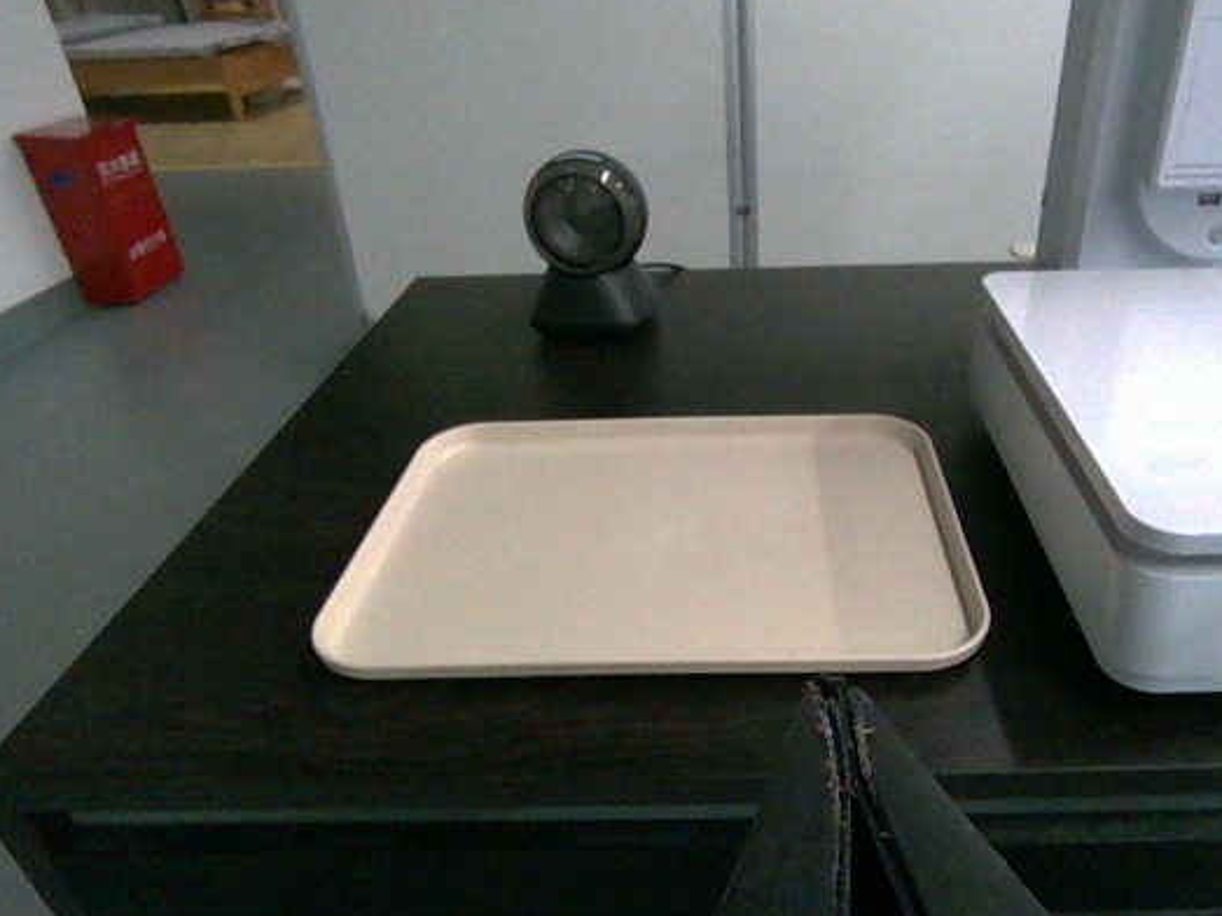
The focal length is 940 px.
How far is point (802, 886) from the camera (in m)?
0.070
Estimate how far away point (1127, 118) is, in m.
0.589
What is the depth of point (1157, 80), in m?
0.560
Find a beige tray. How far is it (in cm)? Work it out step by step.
Position in the image: (625, 545)
Endpoints: (357, 549), (962, 542)
Apparent size = sqrt((962 - 357)^2 + (549 - 542)^2) = 605 px
True size ≈ 30.2 cm
Distance from the camera = focal length * true size / apparent size = 940 * 30.2 / 605 = 46.9 cm
